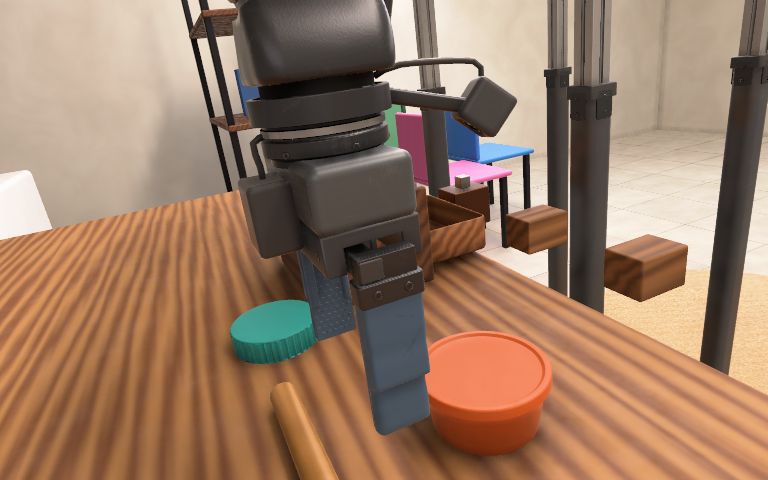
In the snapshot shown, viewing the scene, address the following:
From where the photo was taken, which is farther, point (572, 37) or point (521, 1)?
point (572, 37)

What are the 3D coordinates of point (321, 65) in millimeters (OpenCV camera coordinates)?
(-26, -73, 201)

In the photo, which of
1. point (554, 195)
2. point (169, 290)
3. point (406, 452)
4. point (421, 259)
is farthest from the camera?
point (554, 195)

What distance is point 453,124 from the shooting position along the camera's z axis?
3020 millimetres

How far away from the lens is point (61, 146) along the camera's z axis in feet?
10.390

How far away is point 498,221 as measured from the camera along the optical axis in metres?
3.183

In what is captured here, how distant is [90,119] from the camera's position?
3194 millimetres

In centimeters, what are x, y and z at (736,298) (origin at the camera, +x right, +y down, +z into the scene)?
(77.4, 12.8, 105.6)

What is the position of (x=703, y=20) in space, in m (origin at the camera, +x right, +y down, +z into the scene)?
(3.124, -2.146, 4.703)

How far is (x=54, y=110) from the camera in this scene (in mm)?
3101

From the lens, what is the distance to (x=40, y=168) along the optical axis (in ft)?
10.339

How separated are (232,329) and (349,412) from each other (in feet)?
0.609

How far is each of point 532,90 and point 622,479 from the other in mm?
4732

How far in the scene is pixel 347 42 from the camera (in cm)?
20.4

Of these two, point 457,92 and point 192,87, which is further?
point 457,92

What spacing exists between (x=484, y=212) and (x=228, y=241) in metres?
0.481

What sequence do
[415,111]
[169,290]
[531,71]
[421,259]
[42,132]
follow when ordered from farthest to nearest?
1. [531,71]
2. [415,111]
3. [42,132]
4. [169,290]
5. [421,259]

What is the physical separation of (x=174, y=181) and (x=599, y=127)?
3.331 metres

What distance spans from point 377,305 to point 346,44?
0.367 ft

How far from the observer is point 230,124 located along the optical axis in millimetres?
2279

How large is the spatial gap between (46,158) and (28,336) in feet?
10.259

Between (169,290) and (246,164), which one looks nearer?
(169,290)

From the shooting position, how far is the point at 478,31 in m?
4.198
